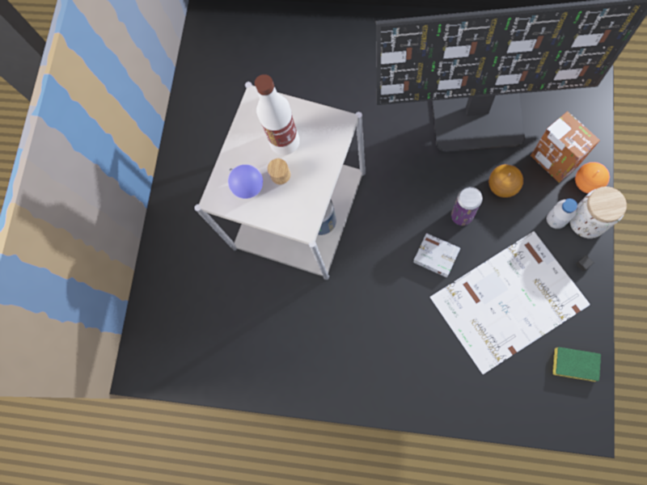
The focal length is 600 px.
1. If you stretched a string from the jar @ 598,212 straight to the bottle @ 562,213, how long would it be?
0.08 meters
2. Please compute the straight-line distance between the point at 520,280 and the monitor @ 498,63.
0.50 meters
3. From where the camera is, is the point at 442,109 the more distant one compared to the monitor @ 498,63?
Yep
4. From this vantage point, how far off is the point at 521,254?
1.43 meters
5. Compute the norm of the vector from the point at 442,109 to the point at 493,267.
0.43 meters
